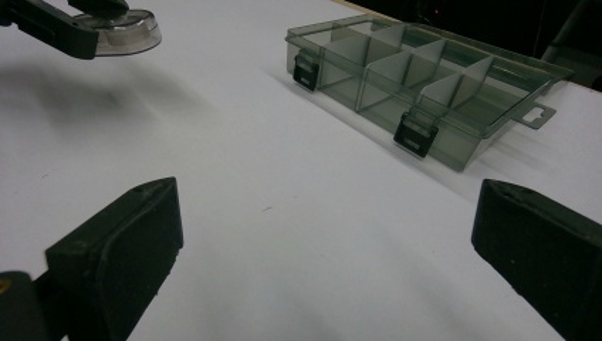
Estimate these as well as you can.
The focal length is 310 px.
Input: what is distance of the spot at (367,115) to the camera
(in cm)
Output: 25.8
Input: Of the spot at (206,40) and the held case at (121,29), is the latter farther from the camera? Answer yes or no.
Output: No.
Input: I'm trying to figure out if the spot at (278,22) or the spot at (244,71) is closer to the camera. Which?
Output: spot at (244,71)
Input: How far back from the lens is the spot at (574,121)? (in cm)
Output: 28.8
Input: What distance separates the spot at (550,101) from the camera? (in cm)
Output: 31.3
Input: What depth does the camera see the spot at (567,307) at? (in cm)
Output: 6.6
